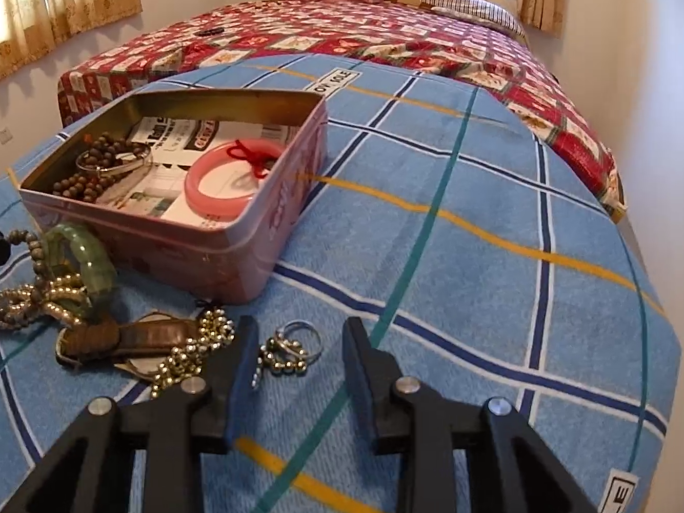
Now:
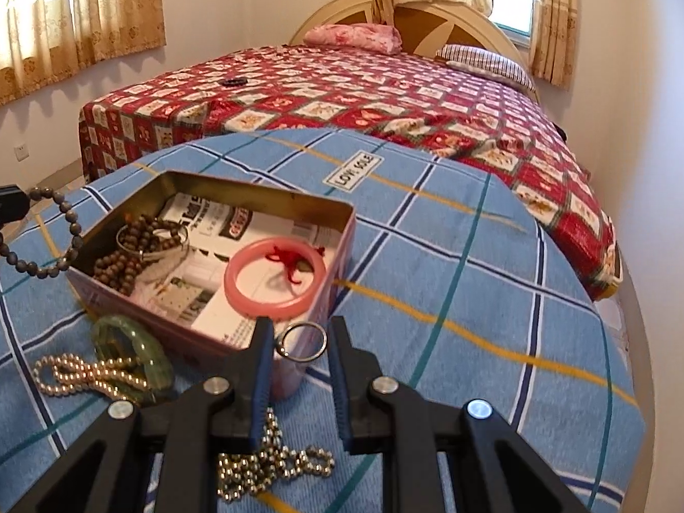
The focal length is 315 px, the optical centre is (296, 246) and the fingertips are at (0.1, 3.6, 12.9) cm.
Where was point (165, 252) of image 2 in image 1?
[125, 166]
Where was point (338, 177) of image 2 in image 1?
[312, 89]
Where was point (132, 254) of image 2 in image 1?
[91, 173]
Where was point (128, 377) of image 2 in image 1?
[73, 291]
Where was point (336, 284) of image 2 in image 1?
[309, 179]
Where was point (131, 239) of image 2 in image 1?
[90, 160]
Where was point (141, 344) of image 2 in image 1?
[80, 245]
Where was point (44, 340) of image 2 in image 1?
[4, 276]
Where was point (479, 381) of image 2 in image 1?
[489, 278]
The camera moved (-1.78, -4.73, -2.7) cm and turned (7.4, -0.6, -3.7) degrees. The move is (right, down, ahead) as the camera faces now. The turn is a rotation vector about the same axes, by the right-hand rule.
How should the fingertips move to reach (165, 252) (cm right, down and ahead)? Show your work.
In image 1: (125, 166)
Lens distortion: too large to triangulate
Estimated depth ≈ 25.0 cm
Right of the camera ≈ -11.0 cm
Down from the camera ≈ 0.5 cm
Offset = (right, down, depth) - fingertips = (-11.0, 0.5, 25.0) - (0.1, 3.6, 12.9) = (-11.1, -3.1, 12.1) cm
Is that point where the fingertips would close? no
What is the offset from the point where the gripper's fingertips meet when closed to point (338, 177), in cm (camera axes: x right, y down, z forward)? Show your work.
In image 1: (312, 89)
Lens distortion: too large to triangulate
Estimated depth ≈ 36.3 cm
Right of the camera = (x - centre x) * depth / focal length = (338 - 296) * 36.3 / 315 = 4.8 cm
Down from the camera = (y - centre y) * depth / focal length = (177 - 246) * 36.3 / 315 = -8.0 cm
Offset = (right, down, depth) - fingertips = (4.8, -8.0, 36.3) - (0.1, 3.6, 12.9) = (4.7, -11.6, 23.4) cm
Is that point where the fingertips would close? no
